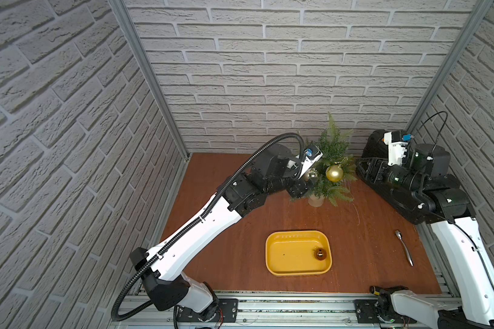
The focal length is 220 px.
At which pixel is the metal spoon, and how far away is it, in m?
(398, 233), 0.921 m
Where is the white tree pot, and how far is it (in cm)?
(314, 202), 100.3 cm
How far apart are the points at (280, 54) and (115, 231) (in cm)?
87.5
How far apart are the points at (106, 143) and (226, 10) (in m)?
0.589
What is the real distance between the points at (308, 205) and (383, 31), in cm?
74.3
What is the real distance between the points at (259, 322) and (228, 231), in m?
0.363
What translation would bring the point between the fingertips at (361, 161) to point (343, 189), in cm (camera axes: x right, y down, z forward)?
-1.1, 9.4, 16.1
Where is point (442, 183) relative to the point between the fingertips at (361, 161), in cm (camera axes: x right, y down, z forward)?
10.4, 6.1, -19.3
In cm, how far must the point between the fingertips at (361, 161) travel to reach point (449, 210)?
27.8
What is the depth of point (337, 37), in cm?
80.8
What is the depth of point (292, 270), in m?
0.801
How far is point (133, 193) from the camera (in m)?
0.827
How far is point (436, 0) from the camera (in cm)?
72.3
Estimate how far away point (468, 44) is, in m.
0.791
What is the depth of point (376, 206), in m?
1.027
